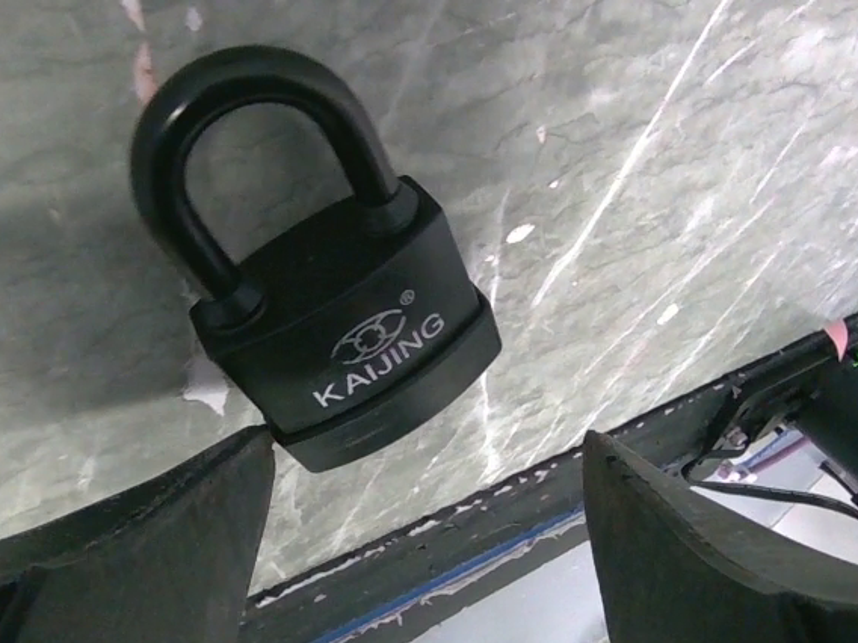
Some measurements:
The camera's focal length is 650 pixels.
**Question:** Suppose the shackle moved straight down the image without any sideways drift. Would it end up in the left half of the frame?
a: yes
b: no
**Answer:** a

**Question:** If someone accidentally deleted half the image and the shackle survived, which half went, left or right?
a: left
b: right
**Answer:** b

